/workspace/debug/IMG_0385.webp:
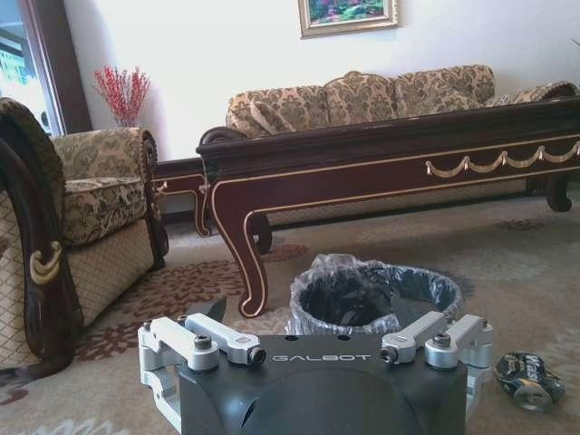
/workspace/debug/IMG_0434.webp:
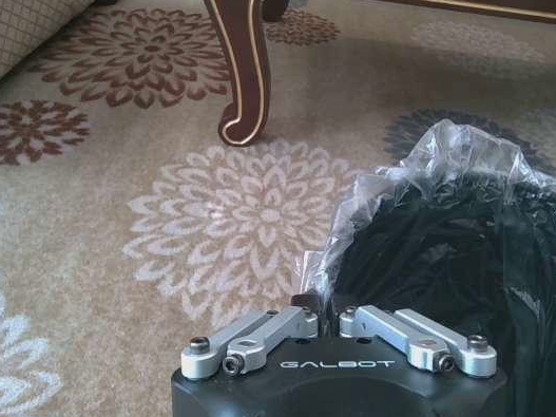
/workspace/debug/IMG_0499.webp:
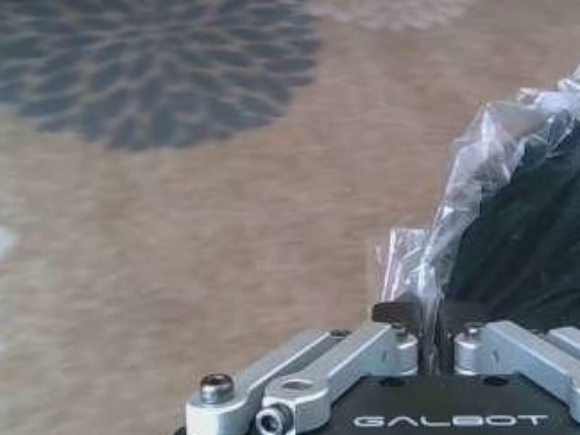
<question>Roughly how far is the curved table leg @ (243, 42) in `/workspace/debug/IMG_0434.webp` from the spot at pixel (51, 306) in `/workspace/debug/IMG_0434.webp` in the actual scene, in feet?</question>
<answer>Approximately 1.6 ft.</answer>
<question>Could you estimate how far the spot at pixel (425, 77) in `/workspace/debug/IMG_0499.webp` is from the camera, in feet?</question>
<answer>Approximately 2.6 ft.</answer>
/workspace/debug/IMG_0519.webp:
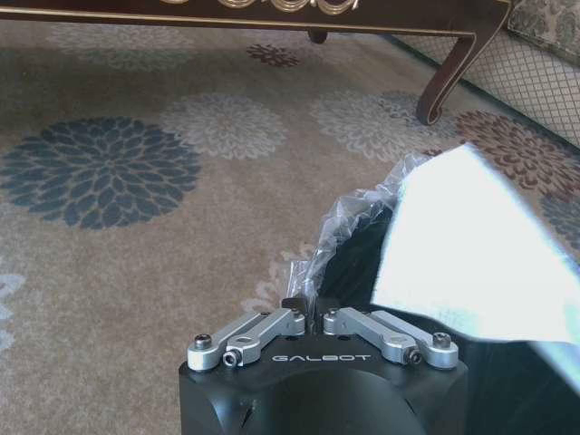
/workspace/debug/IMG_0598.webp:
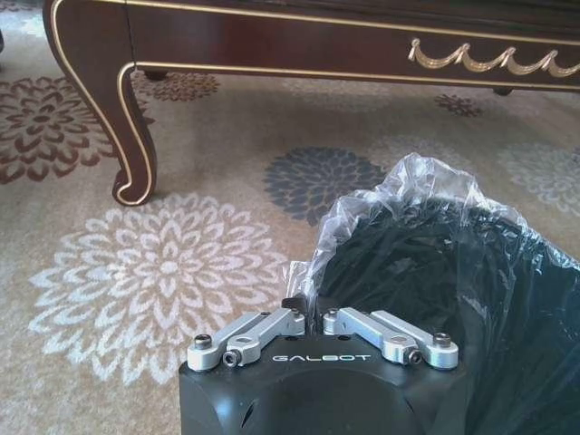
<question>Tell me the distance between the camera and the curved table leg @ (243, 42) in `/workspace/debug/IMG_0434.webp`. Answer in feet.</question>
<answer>Approximately 2.3 ft.</answer>
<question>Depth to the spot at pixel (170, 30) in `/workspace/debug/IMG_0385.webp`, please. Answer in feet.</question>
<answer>Approximately 9.2 ft.</answer>
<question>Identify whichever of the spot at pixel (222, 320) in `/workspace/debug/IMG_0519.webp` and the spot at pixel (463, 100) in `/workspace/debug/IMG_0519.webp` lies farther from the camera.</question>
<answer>The spot at pixel (463, 100) in `/workspace/debug/IMG_0519.webp`.</answer>
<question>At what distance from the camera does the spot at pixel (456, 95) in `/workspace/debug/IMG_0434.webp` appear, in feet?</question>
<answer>Approximately 3.5 ft.</answer>
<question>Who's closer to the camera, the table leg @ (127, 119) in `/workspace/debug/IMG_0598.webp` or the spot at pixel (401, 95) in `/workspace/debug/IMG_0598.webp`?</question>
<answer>The table leg @ (127, 119) in `/workspace/debug/IMG_0598.webp`.</answer>
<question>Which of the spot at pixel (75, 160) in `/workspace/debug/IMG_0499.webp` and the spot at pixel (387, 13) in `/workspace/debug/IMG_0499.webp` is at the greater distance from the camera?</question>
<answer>The spot at pixel (387, 13) in `/workspace/debug/IMG_0499.webp`.</answer>
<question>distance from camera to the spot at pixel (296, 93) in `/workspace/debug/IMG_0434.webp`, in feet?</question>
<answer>Approximately 3.3 ft.</answer>
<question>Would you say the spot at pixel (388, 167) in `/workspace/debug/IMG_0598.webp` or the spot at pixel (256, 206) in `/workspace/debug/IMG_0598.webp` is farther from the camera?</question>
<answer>The spot at pixel (388, 167) in `/workspace/debug/IMG_0598.webp`.</answer>
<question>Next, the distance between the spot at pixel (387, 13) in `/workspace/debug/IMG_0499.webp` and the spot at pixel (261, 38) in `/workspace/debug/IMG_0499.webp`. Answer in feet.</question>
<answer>Approximately 0.6 ft.</answer>
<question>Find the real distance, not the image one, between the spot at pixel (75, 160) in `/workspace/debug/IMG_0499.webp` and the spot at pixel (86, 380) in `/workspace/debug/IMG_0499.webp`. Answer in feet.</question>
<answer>Approximately 0.7 ft.</answer>
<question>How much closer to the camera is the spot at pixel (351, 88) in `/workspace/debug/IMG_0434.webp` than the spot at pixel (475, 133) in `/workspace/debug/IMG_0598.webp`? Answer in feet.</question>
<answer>0.8 ft.</answer>
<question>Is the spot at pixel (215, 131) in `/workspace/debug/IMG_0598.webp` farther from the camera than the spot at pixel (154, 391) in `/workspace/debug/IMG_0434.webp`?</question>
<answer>Yes.</answer>
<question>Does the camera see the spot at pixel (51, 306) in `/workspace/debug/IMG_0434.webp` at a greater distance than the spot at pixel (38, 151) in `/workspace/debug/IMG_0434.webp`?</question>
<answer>No.</answer>
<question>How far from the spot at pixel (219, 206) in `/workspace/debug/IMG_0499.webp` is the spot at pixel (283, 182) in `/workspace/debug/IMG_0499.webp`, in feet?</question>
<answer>Approximately 0.2 ft.</answer>
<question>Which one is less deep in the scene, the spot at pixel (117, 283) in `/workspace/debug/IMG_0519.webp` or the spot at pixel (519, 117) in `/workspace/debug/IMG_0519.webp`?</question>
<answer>The spot at pixel (117, 283) in `/workspace/debug/IMG_0519.webp`.</answer>
